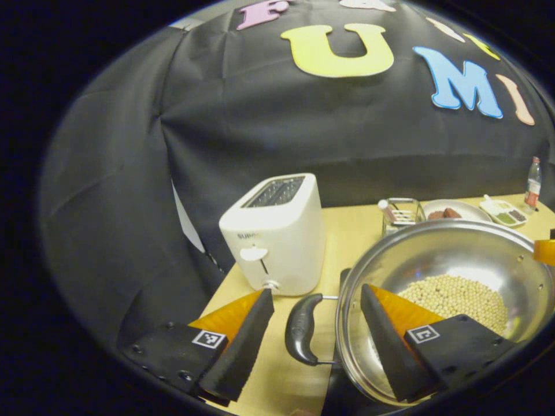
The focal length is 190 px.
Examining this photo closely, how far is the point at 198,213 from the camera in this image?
1.963 ft

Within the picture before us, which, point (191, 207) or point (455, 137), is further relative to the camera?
point (191, 207)

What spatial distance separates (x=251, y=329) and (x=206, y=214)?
561 millimetres

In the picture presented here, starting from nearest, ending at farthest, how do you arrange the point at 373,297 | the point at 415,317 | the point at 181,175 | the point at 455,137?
the point at 415,317 < the point at 373,297 < the point at 455,137 < the point at 181,175

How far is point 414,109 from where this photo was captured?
28.4 centimetres

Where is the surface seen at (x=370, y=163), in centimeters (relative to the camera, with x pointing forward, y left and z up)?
(39.4, -22.2, 12.5)

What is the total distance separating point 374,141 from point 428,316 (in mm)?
418

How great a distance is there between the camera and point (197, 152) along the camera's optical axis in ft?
1.644

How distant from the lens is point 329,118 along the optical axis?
0.370 meters

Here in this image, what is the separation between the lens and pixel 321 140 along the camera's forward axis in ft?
1.325

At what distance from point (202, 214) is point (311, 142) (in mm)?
432

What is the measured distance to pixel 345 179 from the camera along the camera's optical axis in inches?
17.23

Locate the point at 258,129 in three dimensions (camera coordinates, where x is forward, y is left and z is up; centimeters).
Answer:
(43.5, 5.5, 22.8)

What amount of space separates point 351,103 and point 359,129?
7.4cm

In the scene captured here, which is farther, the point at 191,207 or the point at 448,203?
the point at 191,207

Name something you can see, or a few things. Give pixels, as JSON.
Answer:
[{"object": "bench", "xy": [353, 234]}]

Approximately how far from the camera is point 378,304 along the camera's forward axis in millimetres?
87

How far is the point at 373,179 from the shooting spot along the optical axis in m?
0.415
